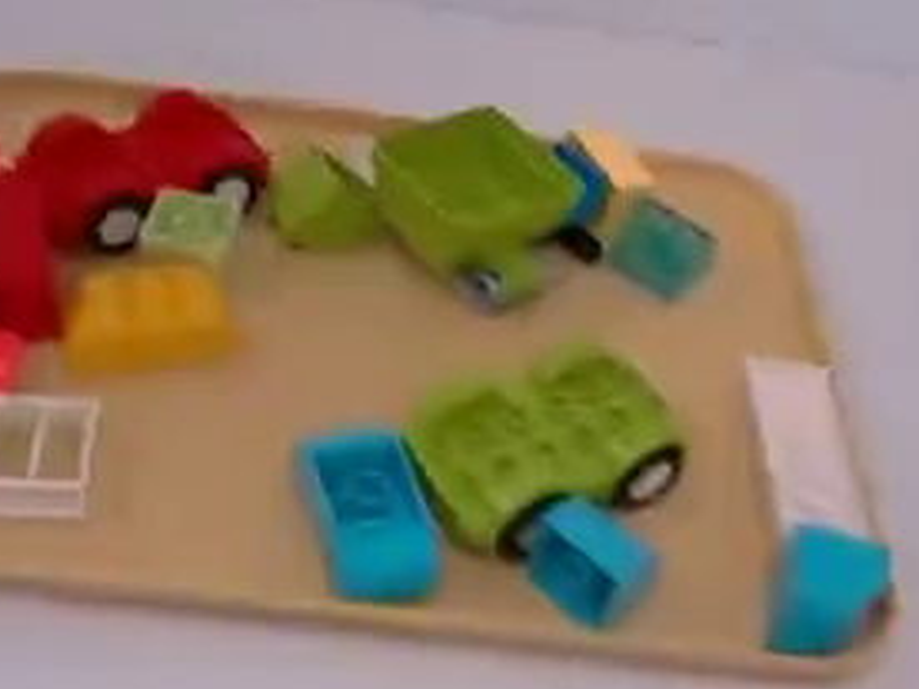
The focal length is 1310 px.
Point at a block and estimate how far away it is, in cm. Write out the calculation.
Location: (594, 567)
Endpoints: (538, 527), (636, 600)
Size in pixels = √((636 - 538)² + (600 - 527)²) = 122 px
Real size ≈ 3.8 cm
Depth = focal length × real size / size in pixels = 1310 × 3.8 / 122 = 40.8 cm
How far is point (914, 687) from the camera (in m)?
0.416
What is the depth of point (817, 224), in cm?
60.5
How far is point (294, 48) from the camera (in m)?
0.661
